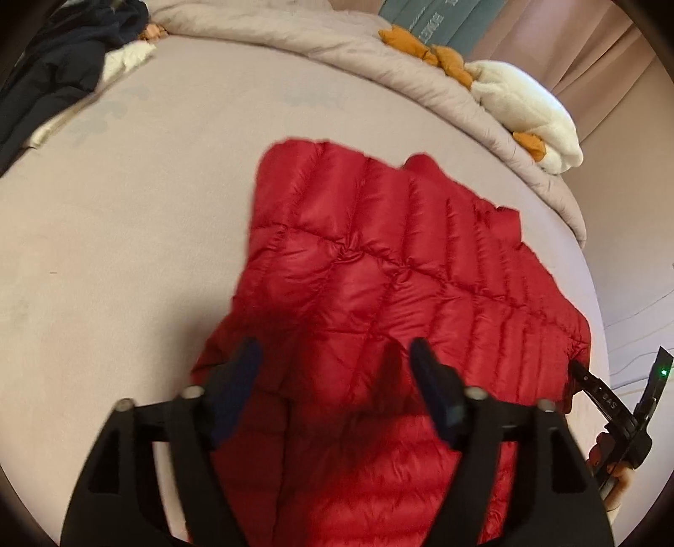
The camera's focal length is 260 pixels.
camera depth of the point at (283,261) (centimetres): 12
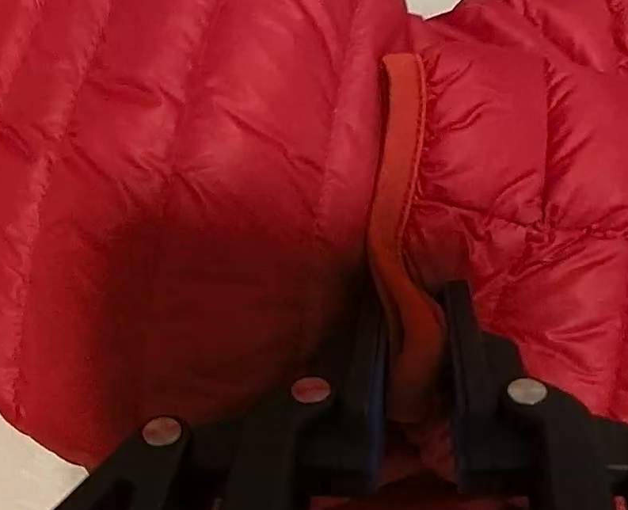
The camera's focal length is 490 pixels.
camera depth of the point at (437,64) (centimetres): 11
